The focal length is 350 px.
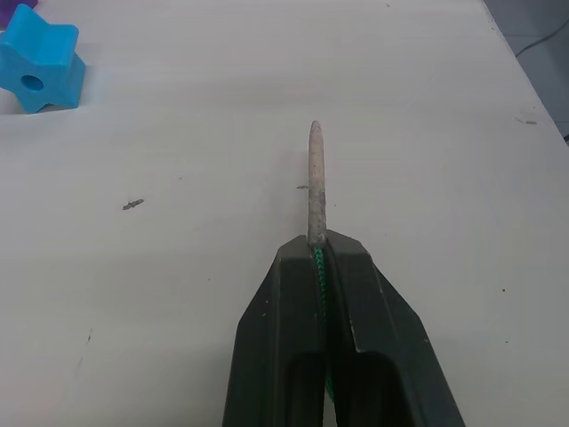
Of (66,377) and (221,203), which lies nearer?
(66,377)

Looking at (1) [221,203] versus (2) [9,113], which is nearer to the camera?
(1) [221,203]

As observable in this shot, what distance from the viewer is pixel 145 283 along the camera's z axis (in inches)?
4.24

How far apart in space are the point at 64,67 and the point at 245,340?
13.4 centimetres

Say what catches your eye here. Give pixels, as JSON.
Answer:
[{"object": "green lace", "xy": [320, 268]}]

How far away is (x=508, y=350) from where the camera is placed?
0.313 feet

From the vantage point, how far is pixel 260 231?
11.6 centimetres

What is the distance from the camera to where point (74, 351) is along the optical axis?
3.84 inches

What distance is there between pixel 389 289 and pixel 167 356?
0.211 feet

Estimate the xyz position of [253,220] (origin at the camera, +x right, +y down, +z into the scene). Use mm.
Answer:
(-11, 3, 119)

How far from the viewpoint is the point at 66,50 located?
0.14m

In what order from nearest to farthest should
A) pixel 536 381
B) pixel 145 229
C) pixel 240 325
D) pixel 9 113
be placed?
pixel 240 325 → pixel 536 381 → pixel 145 229 → pixel 9 113

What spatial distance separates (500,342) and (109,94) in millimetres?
175

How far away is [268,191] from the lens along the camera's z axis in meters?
0.12

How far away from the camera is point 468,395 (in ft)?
0.29

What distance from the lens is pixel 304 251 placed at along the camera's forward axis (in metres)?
0.08

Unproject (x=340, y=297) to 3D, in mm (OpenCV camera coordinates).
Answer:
(11, 16, 68)
